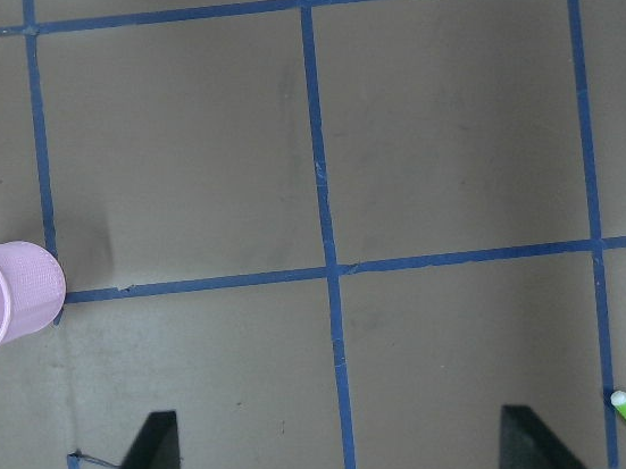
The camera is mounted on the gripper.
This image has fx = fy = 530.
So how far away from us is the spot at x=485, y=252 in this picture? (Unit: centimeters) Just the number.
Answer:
47.6
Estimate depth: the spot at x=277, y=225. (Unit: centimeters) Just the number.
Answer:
46.9
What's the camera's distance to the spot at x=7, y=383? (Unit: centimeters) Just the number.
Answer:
46.4
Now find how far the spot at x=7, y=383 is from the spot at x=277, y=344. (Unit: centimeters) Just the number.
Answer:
24.4
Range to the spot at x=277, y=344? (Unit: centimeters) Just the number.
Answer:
47.2
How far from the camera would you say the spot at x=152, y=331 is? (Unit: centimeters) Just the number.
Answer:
46.8
